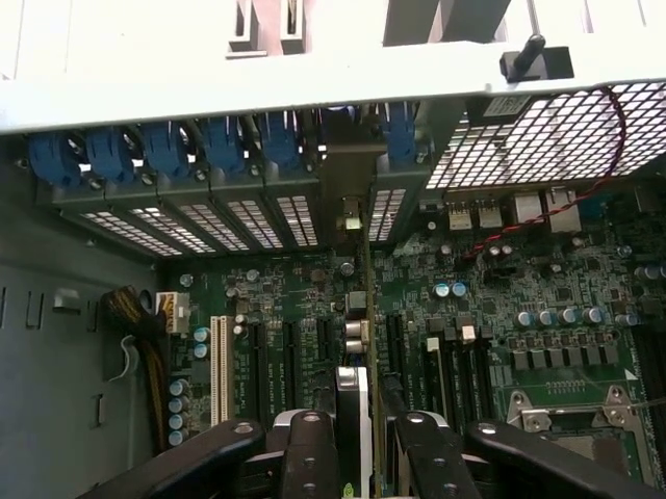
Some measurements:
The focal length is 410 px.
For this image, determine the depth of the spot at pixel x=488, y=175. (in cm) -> 21.0 cm.
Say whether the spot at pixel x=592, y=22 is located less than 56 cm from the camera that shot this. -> Yep.
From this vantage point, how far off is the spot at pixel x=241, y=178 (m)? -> 0.151 m.
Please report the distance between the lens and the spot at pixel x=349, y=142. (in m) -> 0.138 m.
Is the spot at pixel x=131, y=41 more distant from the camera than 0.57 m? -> Nope.
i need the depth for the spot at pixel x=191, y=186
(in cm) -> 15.2 cm.
